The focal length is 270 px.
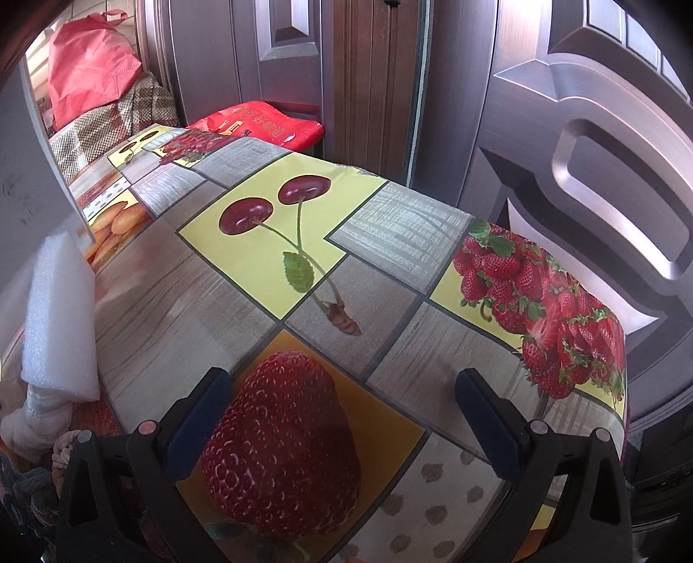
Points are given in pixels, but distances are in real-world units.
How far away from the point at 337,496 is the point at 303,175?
21.0 centimetres

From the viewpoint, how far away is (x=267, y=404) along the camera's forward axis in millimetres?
102

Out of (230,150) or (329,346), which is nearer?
(329,346)

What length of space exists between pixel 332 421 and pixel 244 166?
0.717ft

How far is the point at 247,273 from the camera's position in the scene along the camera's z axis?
0.472 feet

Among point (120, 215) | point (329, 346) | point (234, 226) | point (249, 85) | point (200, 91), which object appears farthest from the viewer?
point (249, 85)

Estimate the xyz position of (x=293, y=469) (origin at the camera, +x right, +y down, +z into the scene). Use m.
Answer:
(-0.020, 0.069, 0.087)

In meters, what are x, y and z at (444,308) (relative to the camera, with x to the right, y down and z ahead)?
(0.051, 0.008, 0.127)

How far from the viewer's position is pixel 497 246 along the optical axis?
14.4 cm

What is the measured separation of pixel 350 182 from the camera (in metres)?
0.185

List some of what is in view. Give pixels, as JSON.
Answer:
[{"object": "red bag", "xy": [87, 65]}, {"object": "plaid cushion", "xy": [113, 121]}, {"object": "foam block", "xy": [61, 321]}]

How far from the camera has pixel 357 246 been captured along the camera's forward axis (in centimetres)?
15.2

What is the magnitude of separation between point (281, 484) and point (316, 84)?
607 millimetres

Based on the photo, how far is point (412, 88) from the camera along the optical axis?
21.9cm

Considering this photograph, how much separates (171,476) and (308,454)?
5.4 cm

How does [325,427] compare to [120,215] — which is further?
[120,215]

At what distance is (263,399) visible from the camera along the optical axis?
0.339 ft

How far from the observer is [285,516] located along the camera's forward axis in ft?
0.246
